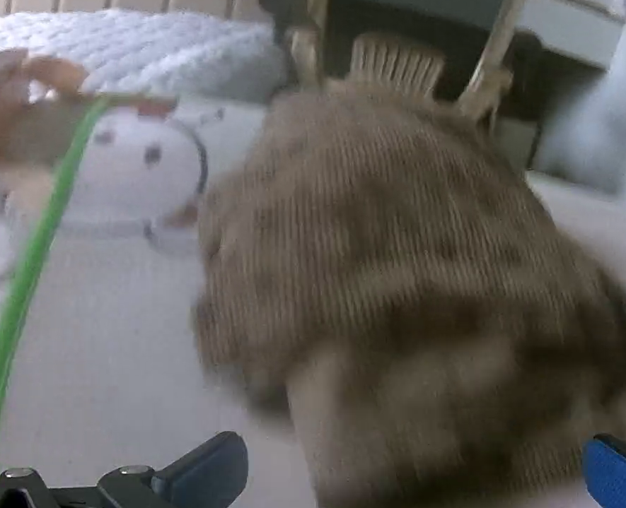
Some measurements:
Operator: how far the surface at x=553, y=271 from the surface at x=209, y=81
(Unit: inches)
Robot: 23.0 in
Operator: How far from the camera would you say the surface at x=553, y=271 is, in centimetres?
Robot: 21.3 cm
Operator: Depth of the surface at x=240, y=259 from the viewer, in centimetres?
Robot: 20.8 cm
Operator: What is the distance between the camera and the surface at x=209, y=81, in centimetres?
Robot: 68.4 cm
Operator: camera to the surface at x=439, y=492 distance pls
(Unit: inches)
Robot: 6.6 in
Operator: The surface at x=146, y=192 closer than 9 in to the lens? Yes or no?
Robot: No
